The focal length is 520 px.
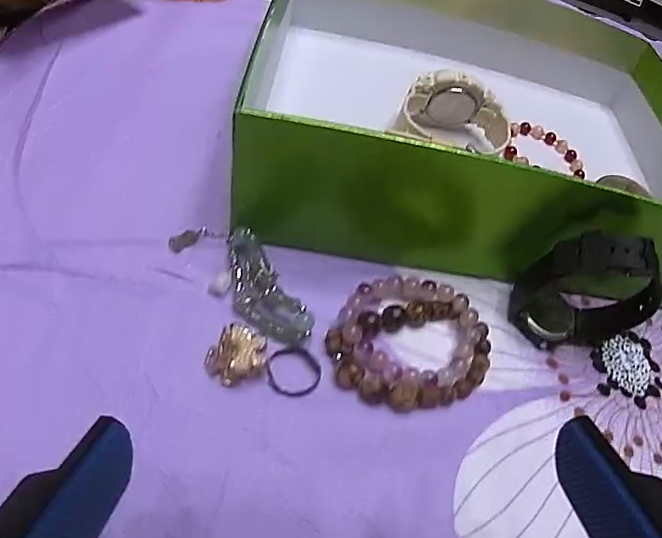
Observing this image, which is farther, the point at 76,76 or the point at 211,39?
the point at 211,39

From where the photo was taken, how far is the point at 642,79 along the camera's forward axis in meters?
0.334

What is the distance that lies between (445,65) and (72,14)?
0.287m

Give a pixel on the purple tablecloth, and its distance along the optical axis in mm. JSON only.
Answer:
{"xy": [174, 159], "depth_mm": 258}

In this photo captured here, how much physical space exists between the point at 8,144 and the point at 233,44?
0.542 feet

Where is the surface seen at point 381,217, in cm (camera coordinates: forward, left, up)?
(21.7, -2.1, 2.2)

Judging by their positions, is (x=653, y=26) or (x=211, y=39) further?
(x=653, y=26)

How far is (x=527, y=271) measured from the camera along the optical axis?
231mm

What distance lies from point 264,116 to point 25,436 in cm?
14.9

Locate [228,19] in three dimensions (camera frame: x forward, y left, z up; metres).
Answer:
(0.352, 0.077, 0.186)

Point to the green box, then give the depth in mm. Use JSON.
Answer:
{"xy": [451, 208], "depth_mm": 209}

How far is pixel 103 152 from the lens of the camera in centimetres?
25.3

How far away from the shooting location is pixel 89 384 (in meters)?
0.184

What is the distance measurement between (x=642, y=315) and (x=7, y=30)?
455mm

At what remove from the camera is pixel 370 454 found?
18.9 cm

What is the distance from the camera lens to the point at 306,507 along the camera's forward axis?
0.569ft

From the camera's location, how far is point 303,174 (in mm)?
200

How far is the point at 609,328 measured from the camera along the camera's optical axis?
0.738 ft

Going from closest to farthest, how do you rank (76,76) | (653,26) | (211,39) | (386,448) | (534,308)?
1. (386,448)
2. (534,308)
3. (76,76)
4. (211,39)
5. (653,26)
